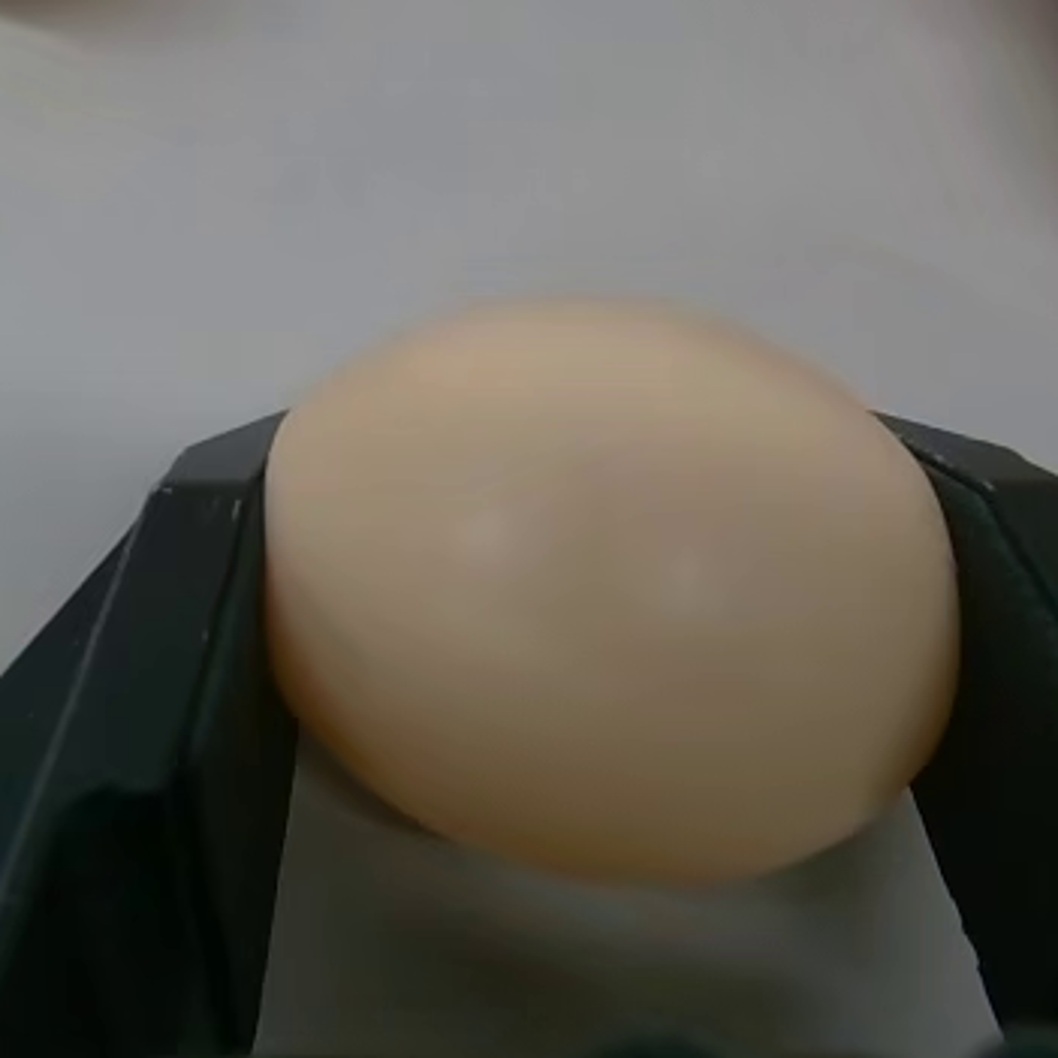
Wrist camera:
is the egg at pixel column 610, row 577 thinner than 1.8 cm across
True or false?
False.

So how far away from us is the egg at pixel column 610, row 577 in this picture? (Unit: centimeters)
6.7 cm.

